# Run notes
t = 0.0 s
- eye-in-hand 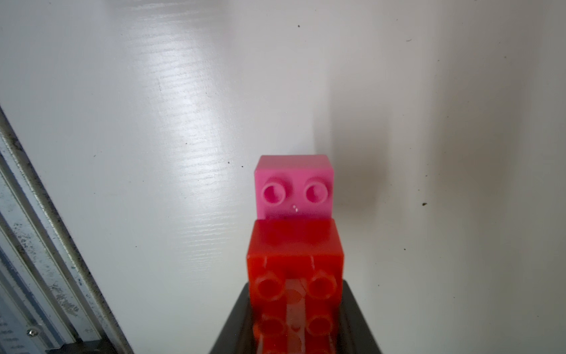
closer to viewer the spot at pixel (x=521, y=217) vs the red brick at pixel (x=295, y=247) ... the red brick at pixel (x=295, y=247)
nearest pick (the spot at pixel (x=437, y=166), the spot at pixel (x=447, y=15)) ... the spot at pixel (x=447, y=15)
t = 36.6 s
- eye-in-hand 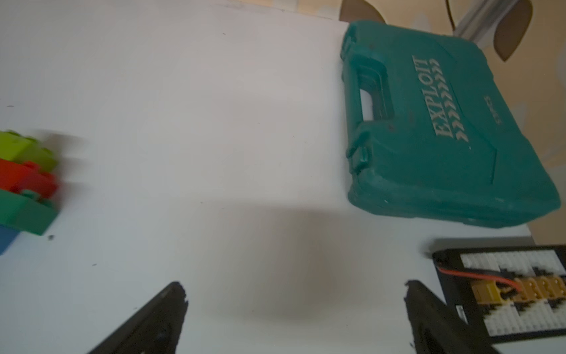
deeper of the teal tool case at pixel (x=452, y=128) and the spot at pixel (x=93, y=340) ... the teal tool case at pixel (x=452, y=128)
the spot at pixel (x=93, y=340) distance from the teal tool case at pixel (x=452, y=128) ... 14 inches
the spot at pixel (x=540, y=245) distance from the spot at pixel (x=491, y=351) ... 10 inches
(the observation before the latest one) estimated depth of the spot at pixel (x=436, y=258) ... 9 inches
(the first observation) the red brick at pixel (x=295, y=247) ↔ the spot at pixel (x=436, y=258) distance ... 9 inches
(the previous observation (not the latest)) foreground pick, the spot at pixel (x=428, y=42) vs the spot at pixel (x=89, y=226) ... the spot at pixel (x=428, y=42)
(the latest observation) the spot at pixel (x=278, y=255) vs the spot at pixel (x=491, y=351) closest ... the spot at pixel (x=491, y=351)
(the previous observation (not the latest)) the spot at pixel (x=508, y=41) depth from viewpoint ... 6 inches
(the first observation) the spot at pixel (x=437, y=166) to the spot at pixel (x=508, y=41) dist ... 4 inches
